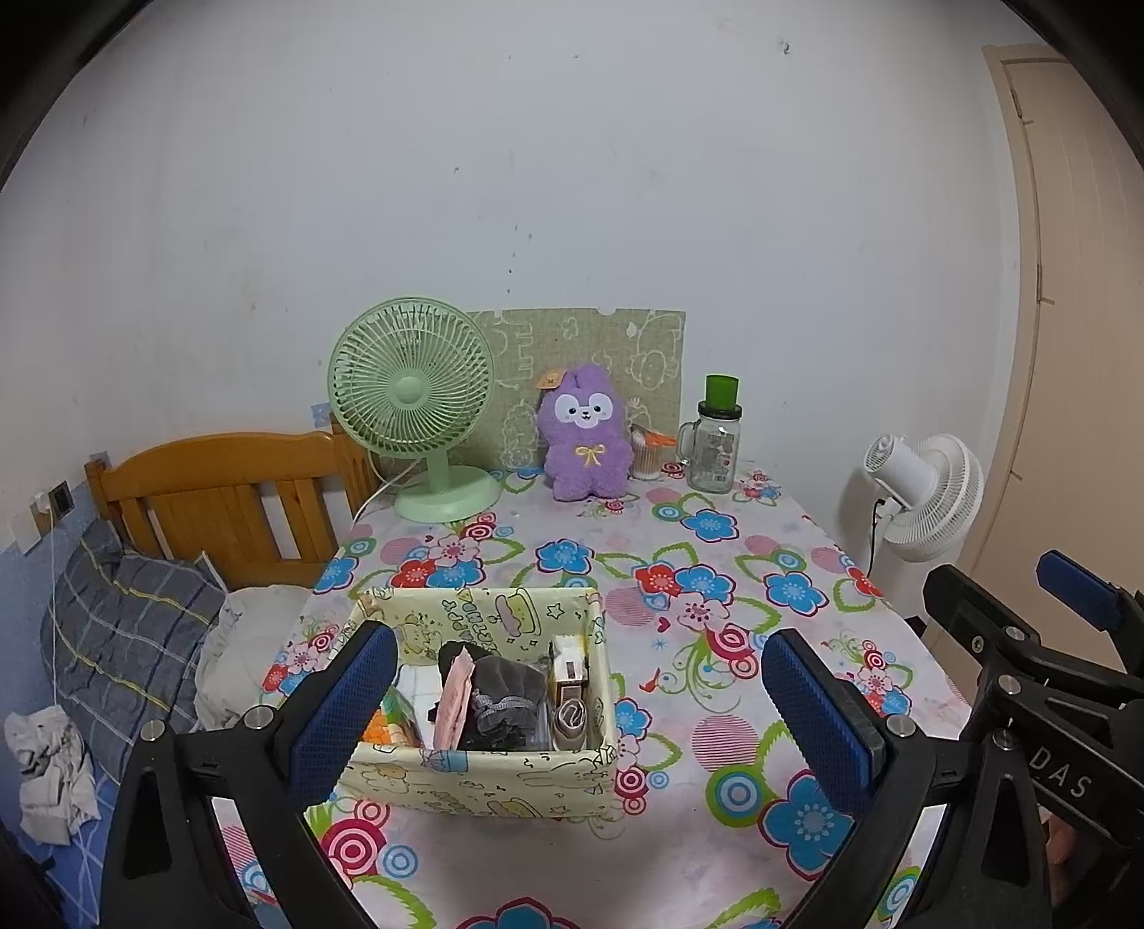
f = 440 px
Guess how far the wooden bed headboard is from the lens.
0.701m

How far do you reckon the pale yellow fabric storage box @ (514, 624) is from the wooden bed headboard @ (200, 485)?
0.858m

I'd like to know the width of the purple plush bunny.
0.126m

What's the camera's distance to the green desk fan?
0.493m

